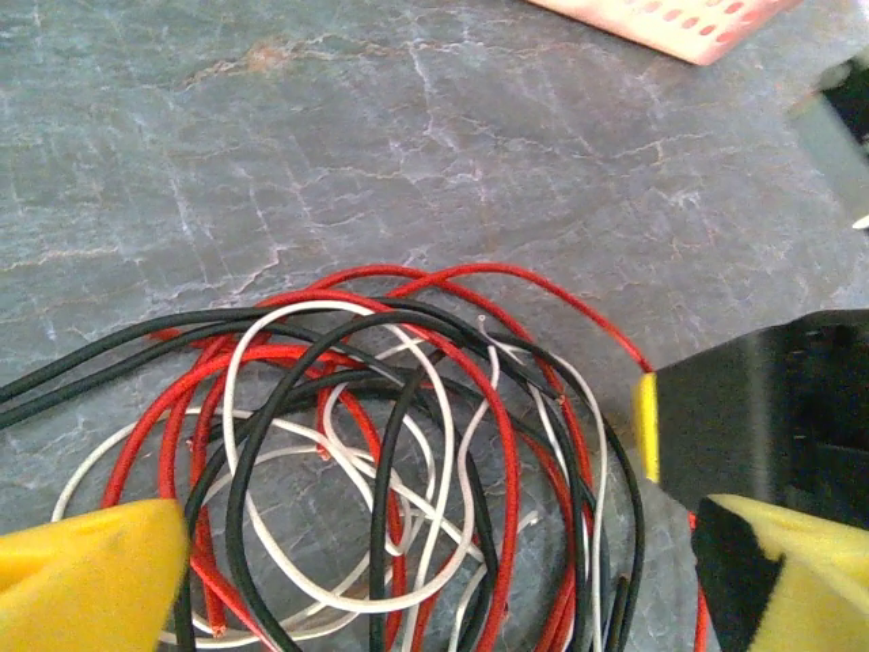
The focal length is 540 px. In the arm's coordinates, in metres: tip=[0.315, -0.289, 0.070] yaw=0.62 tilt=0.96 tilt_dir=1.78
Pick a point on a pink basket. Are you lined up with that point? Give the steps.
Pink basket: pixel (695, 30)
Spot straight below the gripper: (370, 530)
Gap right in the image ≈ 0.177 m
Gap up in the image ≈ 0.256 m
Image right, in the arm's axes = (cos(yaw), sin(yaw)) = (cos(0.62), sin(0.62)) = (0.814, 0.581)
Image up, in the arm's axes = (-sin(yaw), cos(yaw)) = (-0.581, 0.814)
Move = gap right × image right + gap up × image up = 0.177 × (0.814, 0.581) + 0.256 × (-0.581, 0.814) = (-0.005, 0.311) m
Target = tip + move = (0.315, -0.289) + (-0.005, 0.311) = (0.310, 0.022) m
Distance to move = √((-0.005)² + 0.311²) = 0.311 m
Lined up (within 0.02 m)? 0.311 ≥ 0.02, so no
